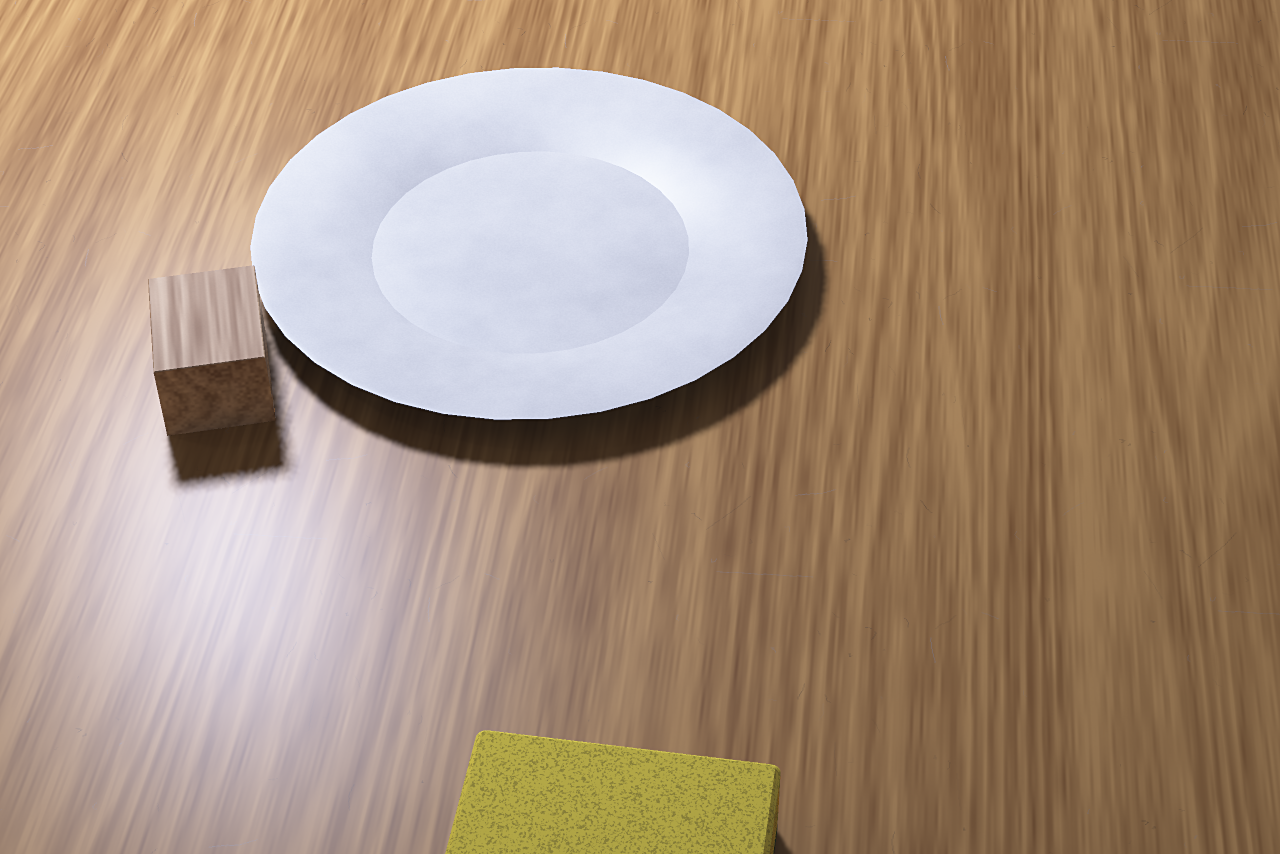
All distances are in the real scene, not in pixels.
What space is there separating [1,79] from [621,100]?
1.036ft

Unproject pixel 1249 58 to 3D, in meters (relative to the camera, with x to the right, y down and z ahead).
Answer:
(0.308, -0.186, 1.127)

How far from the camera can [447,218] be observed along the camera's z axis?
1.03 m

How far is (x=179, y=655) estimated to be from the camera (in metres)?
0.85

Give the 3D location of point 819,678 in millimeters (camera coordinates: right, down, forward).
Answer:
(68, 95, 839)

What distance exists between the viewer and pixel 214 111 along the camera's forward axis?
110.2 centimetres

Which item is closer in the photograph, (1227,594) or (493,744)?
(493,744)

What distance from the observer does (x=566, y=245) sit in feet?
3.34

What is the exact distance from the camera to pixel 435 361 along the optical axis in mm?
953

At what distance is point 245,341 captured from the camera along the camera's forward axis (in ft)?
3.03

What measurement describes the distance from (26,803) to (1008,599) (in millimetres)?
376

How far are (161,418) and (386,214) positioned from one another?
15.7 cm

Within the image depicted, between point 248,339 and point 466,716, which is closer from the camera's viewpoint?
point 466,716

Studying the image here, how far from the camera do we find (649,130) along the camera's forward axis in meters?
1.07

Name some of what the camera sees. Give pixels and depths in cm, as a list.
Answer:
- plate (529,243): 101.9 cm

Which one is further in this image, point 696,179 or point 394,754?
point 696,179

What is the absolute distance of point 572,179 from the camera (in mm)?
1053

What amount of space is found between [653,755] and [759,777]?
3.7cm
